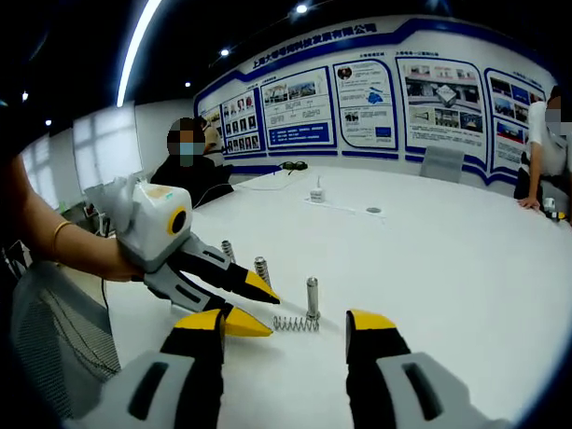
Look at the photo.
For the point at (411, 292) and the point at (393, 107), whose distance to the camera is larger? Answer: The point at (393, 107).
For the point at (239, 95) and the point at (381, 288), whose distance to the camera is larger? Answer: The point at (239, 95).
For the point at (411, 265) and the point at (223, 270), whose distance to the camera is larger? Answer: The point at (411, 265).
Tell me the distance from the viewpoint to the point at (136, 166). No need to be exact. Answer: 337 cm.
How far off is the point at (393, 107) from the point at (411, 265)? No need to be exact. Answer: 204 cm.
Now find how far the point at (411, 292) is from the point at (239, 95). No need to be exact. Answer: 364 cm.
